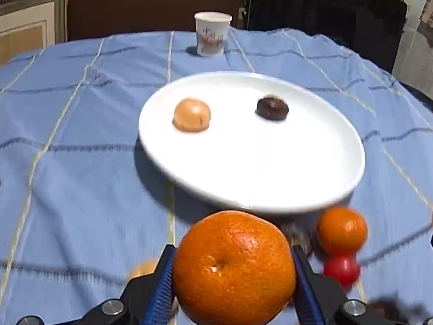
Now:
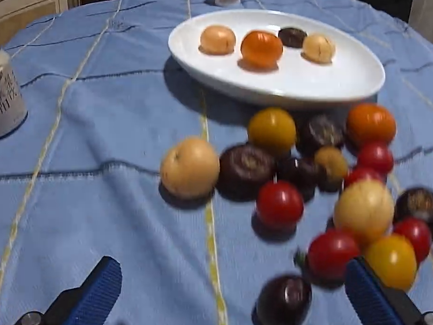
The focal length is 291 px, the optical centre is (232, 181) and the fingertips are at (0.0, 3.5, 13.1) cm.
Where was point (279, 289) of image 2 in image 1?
out of view
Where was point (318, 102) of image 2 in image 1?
[288, 212]
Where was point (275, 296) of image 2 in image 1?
out of view
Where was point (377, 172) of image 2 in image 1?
[342, 285]
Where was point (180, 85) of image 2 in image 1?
[150, 170]
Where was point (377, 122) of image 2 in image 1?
[348, 232]
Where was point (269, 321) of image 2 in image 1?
out of view
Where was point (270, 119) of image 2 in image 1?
[235, 239]
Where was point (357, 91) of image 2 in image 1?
[332, 190]
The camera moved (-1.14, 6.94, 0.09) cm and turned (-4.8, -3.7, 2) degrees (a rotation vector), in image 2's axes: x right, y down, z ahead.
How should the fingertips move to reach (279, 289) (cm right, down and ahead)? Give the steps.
Same point in image 1: out of view, so can't triangulate
Depth: about 13.2 cm
Right of the camera: about 2.3 cm
Down from the camera: about 5.2 cm
Offset = (right, down, depth) - fingertips = (2.3, 5.2, 13.2) - (0.0, 3.5, 13.1) = (2.3, 1.7, 0.1) cm
Between the fingers? maybe
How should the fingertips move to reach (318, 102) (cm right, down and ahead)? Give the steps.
Same point in image 1: (288, 212)
Lens distortion: small
Without the rotation = (288, 212) rotated by (4.8, 3.7, -2) degrees = (308, 185)
Shift in y = 185 - 102 = 83 px
Pixels from centre = 185 - 181 = 4 px
Depth = (focal length * move down - pixels from centre * move ahead) / shift = (291 * 6.94 - 4 * 0.09) / 83 = (2019.54 - 0.36) / 83 = 2019.18 / 83 = 24.3 cm
Right of the camera: about 7.6 cm
Down from the camera: about -7.0 cm
Offset = (right, down, depth) - fingertips = (7.6, -7.0, 24.3) - (0.0, 3.5, 13.1) = (7.6, -10.5, 11.2) cm
Between the fingers? no
